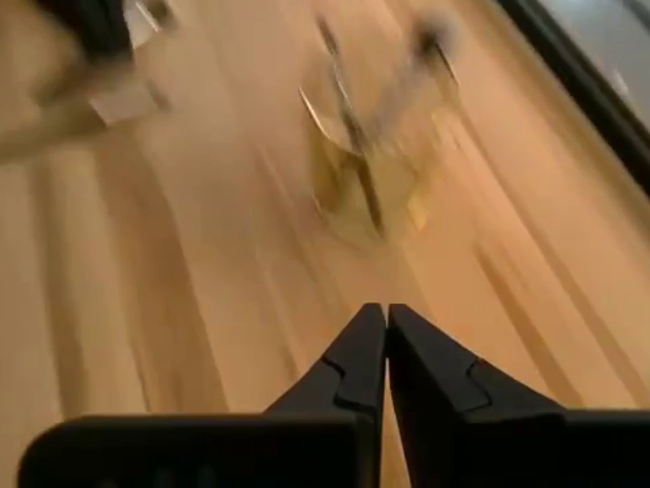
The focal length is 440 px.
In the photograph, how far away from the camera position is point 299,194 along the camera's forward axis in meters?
0.307

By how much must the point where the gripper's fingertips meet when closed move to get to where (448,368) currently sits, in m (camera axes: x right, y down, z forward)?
(0.004, 0.001, -0.037)

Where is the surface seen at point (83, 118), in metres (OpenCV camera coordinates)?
(-0.179, -0.093, 0.336)

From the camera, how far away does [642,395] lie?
24.8 cm

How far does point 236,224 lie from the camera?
0.299 metres

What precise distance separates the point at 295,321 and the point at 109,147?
189 mm

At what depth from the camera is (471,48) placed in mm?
361

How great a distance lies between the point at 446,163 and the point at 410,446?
0.858 ft

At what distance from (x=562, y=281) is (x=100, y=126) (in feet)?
1.123

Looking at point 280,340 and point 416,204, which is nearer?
point 280,340

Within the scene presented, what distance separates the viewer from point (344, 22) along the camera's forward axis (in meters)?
0.374

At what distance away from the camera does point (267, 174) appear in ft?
1.031

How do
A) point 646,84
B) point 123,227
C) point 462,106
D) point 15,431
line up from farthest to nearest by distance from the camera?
point 646,84, point 462,106, point 123,227, point 15,431

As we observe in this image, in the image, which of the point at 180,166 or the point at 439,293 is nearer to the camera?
the point at 439,293

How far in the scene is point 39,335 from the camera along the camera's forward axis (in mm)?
271

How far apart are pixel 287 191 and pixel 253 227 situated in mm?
35

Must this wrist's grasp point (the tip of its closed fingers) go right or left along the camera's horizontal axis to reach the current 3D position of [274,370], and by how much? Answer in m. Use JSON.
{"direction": "left", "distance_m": 0.046}

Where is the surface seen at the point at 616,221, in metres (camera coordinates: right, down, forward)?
(0.203, -0.016, 0.294)

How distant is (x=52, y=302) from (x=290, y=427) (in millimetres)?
295

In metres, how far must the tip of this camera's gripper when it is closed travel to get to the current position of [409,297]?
0.172

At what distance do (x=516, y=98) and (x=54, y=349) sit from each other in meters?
0.364

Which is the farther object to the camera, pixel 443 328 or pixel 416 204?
pixel 416 204

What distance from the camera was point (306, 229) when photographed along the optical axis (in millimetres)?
296

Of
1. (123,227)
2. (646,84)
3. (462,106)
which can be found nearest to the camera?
(123,227)

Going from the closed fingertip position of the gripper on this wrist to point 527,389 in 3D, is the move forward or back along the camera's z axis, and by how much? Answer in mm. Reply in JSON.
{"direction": "back", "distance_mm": 44}

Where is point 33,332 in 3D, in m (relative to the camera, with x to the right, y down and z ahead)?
(-0.174, 0.053, 0.271)

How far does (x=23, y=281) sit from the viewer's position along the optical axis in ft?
0.935
